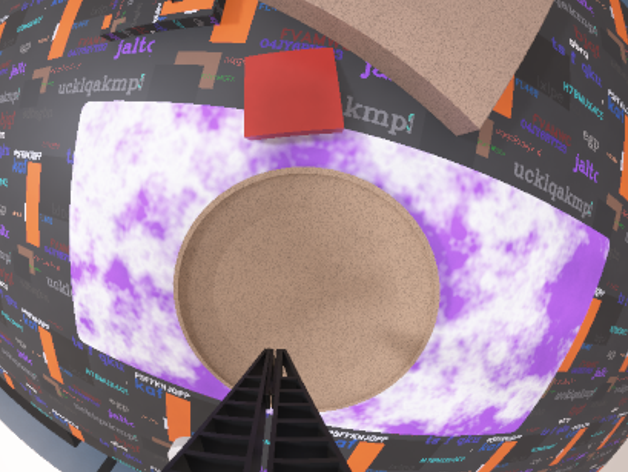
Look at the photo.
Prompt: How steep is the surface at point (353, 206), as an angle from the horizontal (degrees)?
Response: Approximately 21°

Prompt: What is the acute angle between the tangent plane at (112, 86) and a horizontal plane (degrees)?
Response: Approximately 0°

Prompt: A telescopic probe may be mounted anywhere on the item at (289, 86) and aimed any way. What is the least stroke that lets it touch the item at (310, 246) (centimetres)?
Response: Approximately 2.2 cm

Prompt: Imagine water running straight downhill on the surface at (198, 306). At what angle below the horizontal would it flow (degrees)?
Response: Approximately 23°

